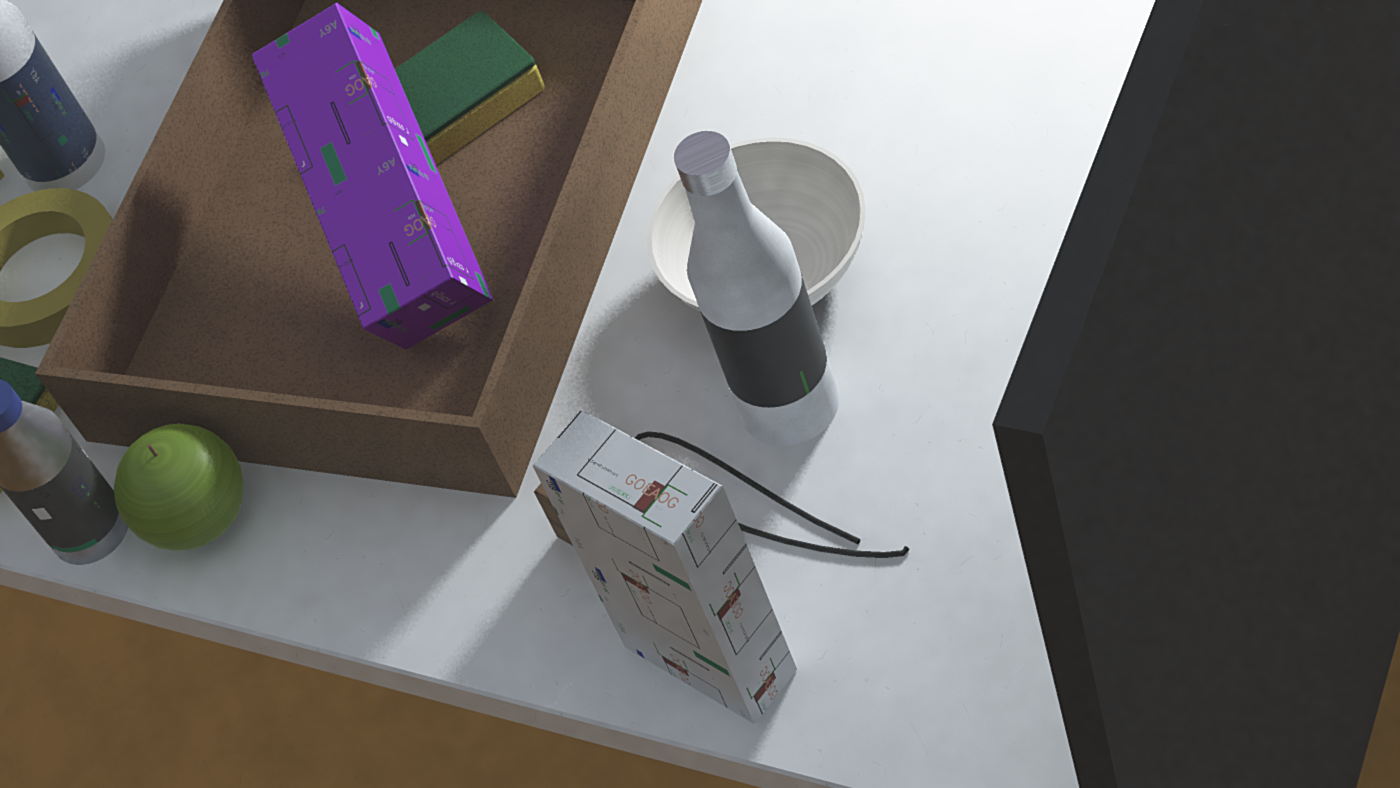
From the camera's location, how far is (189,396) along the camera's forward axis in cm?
151.1

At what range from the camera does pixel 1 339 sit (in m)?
1.66

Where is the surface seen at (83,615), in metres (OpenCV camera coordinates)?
(-0.582, 0.209, 2.383)

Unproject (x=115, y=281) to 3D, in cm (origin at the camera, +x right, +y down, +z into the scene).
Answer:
(-37.1, -7.1, 160.3)

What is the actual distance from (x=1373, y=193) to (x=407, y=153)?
592 mm

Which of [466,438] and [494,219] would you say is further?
[494,219]

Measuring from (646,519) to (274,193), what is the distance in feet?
1.81

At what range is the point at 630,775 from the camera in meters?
2.15

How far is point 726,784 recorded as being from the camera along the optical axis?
212.6 cm

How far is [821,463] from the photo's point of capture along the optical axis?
146.5cm

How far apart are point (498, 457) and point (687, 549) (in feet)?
0.85

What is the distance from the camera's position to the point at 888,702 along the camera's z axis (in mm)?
1365

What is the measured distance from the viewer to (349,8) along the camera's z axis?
5.819ft

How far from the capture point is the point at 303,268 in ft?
5.39

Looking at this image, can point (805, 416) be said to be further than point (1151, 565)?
Yes

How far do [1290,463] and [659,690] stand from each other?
0.39 meters

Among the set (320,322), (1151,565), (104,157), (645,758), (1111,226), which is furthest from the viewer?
(645,758)
